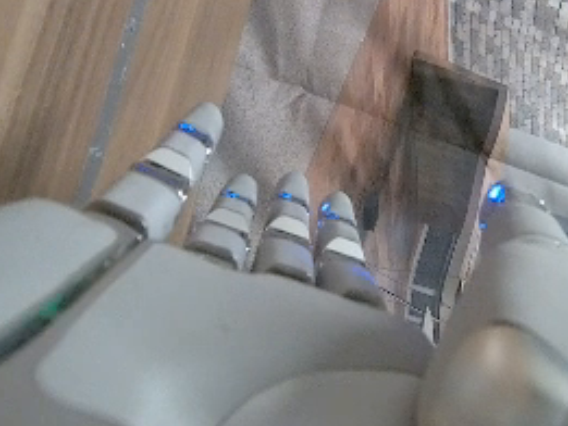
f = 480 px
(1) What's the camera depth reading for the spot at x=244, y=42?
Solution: 54.0 centimetres
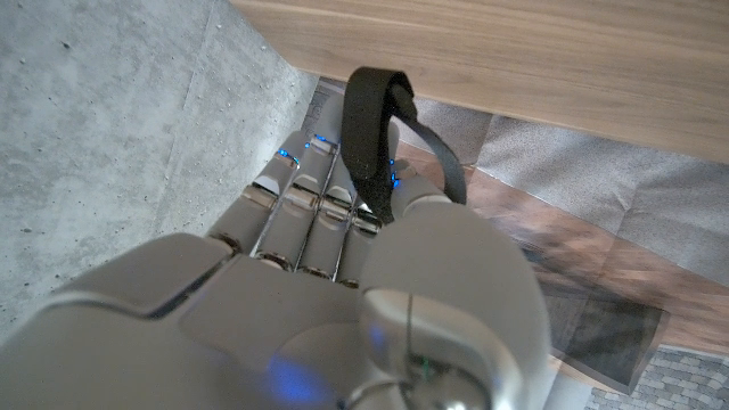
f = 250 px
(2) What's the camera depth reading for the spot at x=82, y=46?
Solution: 26.2 centimetres
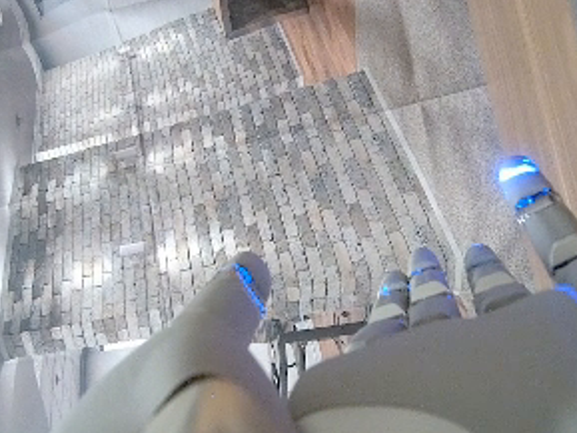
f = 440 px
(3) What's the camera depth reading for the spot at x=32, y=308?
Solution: 72.3 centimetres
